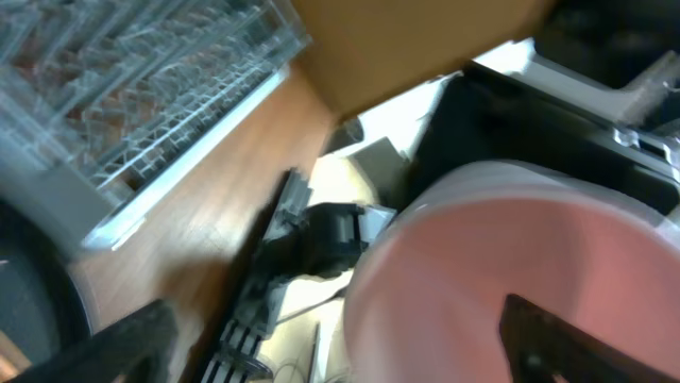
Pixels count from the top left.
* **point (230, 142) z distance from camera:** 53.5 cm
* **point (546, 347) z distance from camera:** 7.5 cm
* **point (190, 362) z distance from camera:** 36.5 cm
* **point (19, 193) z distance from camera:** 26.2 cm
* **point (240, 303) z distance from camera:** 41.1 cm
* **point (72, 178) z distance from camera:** 24.5 cm
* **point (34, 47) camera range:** 33.2 cm
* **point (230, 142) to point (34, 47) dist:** 24.7 cm
